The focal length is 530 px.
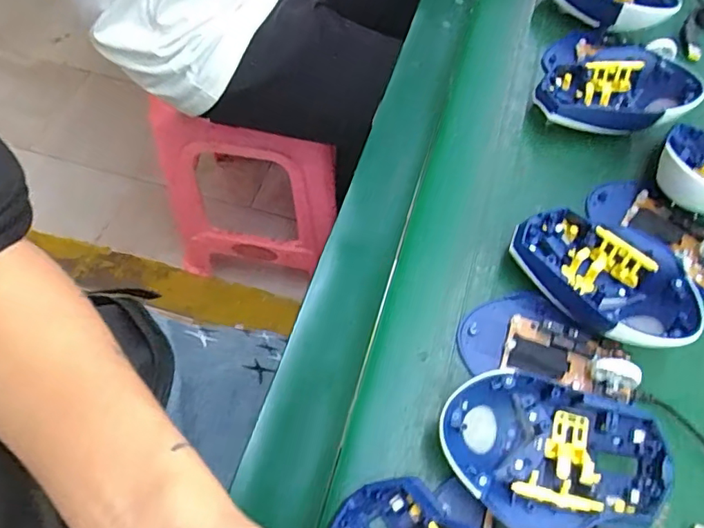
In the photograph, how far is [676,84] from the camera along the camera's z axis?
15.52 inches

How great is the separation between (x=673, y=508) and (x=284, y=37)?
0.64 metres

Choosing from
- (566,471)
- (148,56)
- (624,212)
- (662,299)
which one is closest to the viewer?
(566,471)

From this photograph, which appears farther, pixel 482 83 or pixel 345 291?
pixel 482 83

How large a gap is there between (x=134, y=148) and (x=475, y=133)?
119.8 centimetres

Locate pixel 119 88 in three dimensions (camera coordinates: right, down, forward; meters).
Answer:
(-0.583, -0.442, 1.336)

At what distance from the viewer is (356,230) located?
377 mm

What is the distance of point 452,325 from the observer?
34.8 centimetres

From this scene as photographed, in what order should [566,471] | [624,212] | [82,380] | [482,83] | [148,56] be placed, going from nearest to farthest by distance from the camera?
1. [82,380]
2. [566,471]
3. [624,212]
4. [482,83]
5. [148,56]

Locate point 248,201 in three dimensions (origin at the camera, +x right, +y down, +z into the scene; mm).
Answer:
(-251, -152, 1286)

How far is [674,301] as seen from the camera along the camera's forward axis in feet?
1.04

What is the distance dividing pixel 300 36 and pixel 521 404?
56.3 centimetres

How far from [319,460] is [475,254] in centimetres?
17.7

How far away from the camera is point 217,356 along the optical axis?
0.43 metres

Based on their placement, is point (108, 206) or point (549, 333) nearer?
point (549, 333)

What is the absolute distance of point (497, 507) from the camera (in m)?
0.27

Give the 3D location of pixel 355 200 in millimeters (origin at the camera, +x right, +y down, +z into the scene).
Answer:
(3, -48, 392)

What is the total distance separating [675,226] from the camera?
0.36 meters

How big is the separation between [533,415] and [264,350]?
0.25 m

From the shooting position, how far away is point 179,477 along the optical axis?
0.20 m

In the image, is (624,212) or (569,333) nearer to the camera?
(569,333)

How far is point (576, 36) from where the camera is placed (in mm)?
466

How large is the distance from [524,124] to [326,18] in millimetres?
371
